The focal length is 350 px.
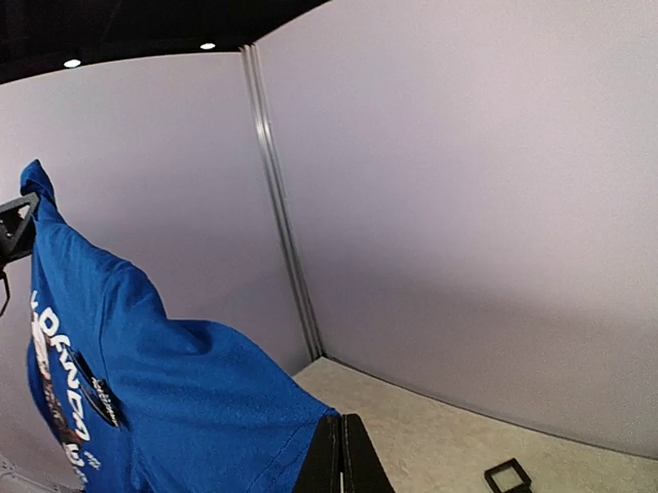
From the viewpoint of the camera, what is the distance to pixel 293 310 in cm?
104.7

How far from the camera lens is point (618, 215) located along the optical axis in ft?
1.301

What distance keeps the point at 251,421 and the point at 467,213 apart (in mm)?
536

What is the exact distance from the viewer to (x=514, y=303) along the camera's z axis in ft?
1.881

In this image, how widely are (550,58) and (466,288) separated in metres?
0.437

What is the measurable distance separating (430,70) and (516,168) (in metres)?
0.221

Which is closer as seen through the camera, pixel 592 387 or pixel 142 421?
pixel 142 421

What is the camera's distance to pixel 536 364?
0.572 metres

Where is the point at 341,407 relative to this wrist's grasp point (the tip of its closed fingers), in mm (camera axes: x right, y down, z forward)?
(26, 351, 723)

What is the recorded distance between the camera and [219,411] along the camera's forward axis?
0.158m

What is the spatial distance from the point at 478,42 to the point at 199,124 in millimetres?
646

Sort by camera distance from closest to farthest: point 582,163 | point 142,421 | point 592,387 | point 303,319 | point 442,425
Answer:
point 142,421, point 582,163, point 592,387, point 442,425, point 303,319

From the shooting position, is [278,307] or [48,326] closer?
[48,326]

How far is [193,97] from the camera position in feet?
2.507

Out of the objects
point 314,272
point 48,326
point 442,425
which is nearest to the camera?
point 48,326

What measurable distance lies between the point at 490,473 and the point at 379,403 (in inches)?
13.43

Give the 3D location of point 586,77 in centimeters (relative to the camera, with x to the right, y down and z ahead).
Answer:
(35.9, -23.8, 36.2)

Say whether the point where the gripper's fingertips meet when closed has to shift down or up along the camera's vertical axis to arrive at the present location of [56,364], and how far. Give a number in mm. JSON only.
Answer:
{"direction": "down", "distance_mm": 66}

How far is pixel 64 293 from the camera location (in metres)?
0.240

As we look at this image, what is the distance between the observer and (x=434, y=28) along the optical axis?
19.39 inches

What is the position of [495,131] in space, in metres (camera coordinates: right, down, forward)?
(0.261, -0.182, 0.497)

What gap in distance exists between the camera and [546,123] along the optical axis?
0.432m

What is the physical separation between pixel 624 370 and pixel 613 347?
0.055 meters

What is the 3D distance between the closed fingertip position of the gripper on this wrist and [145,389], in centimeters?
14.6

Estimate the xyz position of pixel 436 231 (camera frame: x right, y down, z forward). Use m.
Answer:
(0.200, -0.028, 0.645)

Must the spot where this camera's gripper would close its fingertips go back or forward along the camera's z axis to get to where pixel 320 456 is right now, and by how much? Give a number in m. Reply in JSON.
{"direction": "back", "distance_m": 0.019}

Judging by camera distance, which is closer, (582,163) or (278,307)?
(582,163)
